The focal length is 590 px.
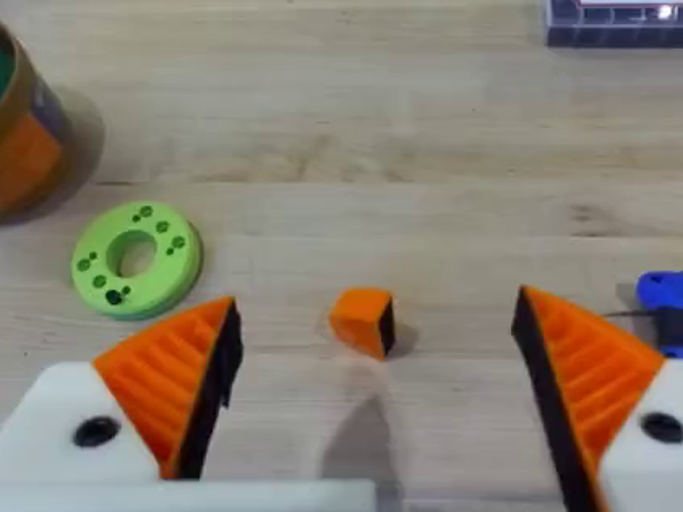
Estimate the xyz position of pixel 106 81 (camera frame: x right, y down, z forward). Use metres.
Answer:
(-0.205, -0.153, 0.529)

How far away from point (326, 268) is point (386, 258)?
0.147 ft

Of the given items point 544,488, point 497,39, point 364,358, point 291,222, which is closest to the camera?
point 544,488

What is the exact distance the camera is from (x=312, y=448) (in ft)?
1.271

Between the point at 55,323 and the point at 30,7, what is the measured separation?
12.86 inches

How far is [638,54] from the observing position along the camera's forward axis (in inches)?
19.01

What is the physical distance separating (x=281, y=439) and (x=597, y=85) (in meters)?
0.371

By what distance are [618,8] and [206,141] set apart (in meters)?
0.348

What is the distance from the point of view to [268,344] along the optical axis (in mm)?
418

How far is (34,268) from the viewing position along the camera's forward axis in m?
0.461

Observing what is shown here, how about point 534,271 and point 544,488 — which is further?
point 534,271

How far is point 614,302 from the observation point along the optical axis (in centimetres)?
40.4

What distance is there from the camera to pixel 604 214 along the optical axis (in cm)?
43.1

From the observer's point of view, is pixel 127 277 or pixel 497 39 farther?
pixel 497 39

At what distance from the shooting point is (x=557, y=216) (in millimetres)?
434

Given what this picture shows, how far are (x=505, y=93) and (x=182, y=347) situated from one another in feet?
1.328

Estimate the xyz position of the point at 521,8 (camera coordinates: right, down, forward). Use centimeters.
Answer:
(15.9, -21.8, 51.5)

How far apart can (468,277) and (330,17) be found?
275 mm

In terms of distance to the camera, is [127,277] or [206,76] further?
[206,76]

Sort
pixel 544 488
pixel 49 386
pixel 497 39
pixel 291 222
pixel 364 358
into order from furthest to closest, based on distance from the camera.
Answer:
pixel 497 39, pixel 291 222, pixel 364 358, pixel 544 488, pixel 49 386

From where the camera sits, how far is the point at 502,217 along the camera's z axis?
17.25 inches

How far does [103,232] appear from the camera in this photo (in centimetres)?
44.5

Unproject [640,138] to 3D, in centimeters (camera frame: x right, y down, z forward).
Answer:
(23.3, -9.2, 45.2)
